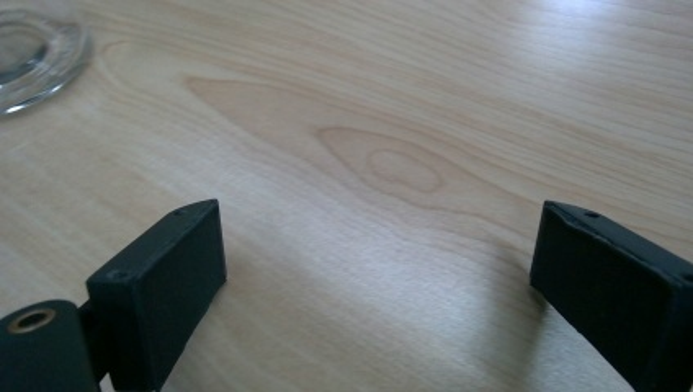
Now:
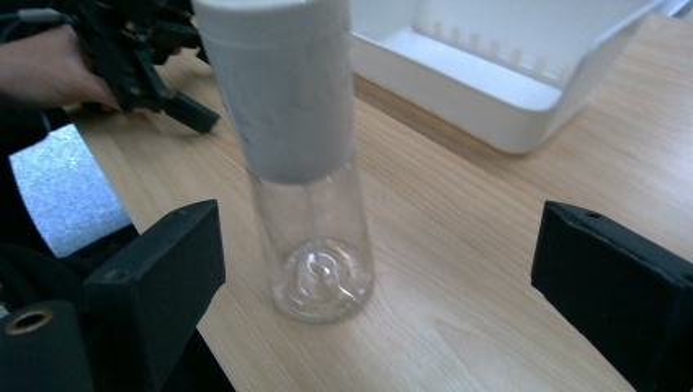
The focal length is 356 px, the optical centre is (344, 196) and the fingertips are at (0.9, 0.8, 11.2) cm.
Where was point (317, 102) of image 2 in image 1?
out of view
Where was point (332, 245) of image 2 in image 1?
[25, 19]
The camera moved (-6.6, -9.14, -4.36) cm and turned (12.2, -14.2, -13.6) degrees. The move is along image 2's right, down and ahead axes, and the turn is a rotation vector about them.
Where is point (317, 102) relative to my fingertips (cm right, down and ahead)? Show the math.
Match in image 1: out of view, so can't triangulate
Depth ≈ 10.8 cm
Right of the camera = (x - centre x) * depth / focal length = (317 - 344) * 10.8 / 356 = -0.8 cm
Down from the camera = (y - centre y) * depth / focal length = (102 - 196) * 10.8 / 356 = -2.9 cm
Offset = (right, down, depth) - fingertips = (-0.8, -2.9, 10.8) - (0.9, 0.8, 11.2) = (-1.7, -3.7, -0.4) cm
Between the fingers? no
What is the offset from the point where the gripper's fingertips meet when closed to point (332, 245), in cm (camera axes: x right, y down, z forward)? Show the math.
Match in image 1: (25, 19)
Lens distortion: small
Corrected for the turn = (25, 19) rotated by (-12.2, 14.2, 13.6) degrees = (204, 79)
Disparity in y = 79 - 245 = -166 px
Pixels from centre = 79 - 196 = -117 px
Depth = (focal length * move down - pixels from centre * move ahead) / disparity = (356 * (-9.14) - (-117) * (-4.36)) / (-166) = (-3253.84 - 510.12) / (-166) = -3763.96 / (-166) = 22.7 cm
Right of the camera = (x - centre x) * depth / focal length = (332 - 344) * 22.7 / 356 = -0.8 cm
Down from the camera = (y - centre y) * depth / focal length = (245 - 196) * 22.7 / 356 = 3.1 cm
Offset = (right, down, depth) - fingertips = (-0.8, 3.1, 22.7) - (0.9, 0.8, 11.2) = (-1.7, 2.3, 11.5) cm
Between the fingers? no
